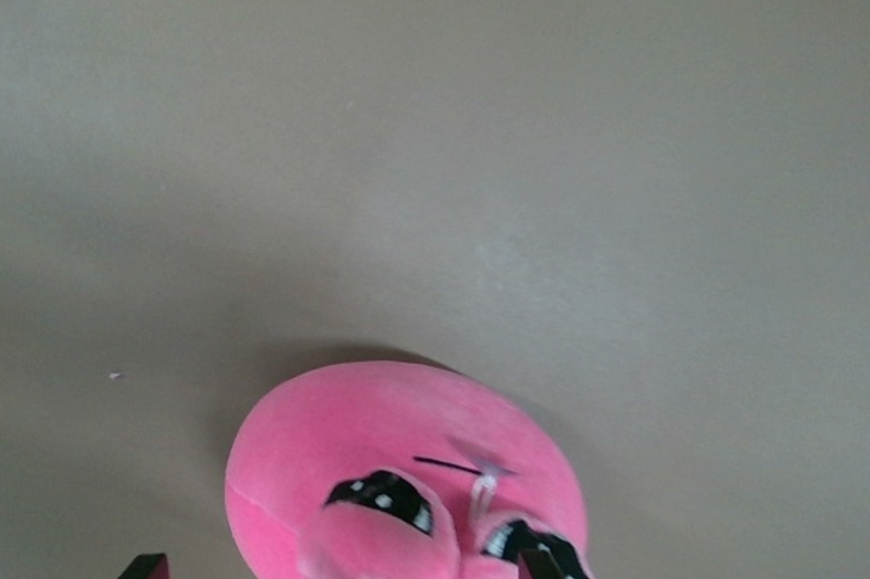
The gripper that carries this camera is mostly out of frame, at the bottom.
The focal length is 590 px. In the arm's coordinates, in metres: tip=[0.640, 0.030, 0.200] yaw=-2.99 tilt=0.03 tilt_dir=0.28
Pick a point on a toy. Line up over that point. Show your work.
Toy: pixel (389, 486)
Going straight down, the gripper lands at: (354, 514)
Error right in the picture ≈ 0.011 m
Error up in the picture ≈ 0.004 m
Picture right, in the arm's axes = (cos(yaw), sin(yaw)) = (cos(-2.99), sin(-2.99)) = (-0.989, -0.151)
Picture up, in the arm's axes = (-sin(yaw), cos(yaw)) = (0.151, -0.989)
Move = error right · picture right + error up · picture up = 0.011 · (-0.989, -0.151) + 0.004 · (0.151, -0.989) = (-0.010, -0.006) m
Target = tip + move = (0.640, 0.030) + (-0.010, -0.006) = (0.630, 0.024) m
Length of the move = √((-0.010)² + (-0.006)²) = 0.012 m
Lined up to begin with (within 0.02 m)? 0.012 < 0.02, so yes
